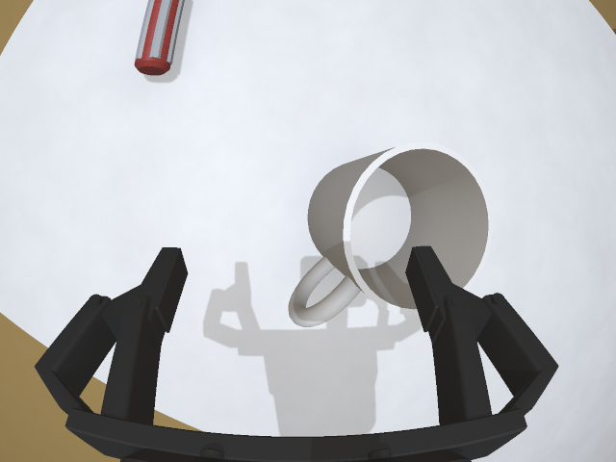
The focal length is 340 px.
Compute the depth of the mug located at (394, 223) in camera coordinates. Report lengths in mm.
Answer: 230 mm.
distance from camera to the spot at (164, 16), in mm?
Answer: 170 mm.
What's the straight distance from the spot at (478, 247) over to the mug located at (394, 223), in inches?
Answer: 3.2 in.
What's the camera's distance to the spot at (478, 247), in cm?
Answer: 15.3 cm.
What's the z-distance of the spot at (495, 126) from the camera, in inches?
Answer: 9.5 in.
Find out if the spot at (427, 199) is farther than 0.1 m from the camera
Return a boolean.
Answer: True
